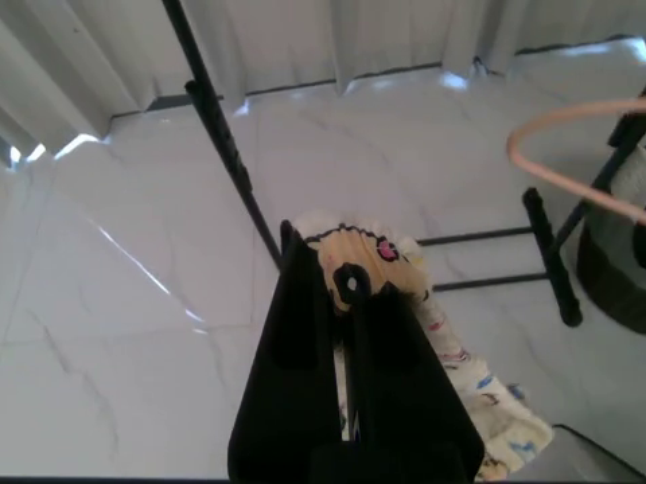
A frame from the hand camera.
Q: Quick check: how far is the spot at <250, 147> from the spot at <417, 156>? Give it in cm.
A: 56.9 cm
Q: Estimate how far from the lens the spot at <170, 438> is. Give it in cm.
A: 108.7 cm
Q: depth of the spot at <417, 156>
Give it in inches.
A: 56.5 in
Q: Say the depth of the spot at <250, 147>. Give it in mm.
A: 1528 mm
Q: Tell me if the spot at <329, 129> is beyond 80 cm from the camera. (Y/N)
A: Y
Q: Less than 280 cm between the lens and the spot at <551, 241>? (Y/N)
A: Y
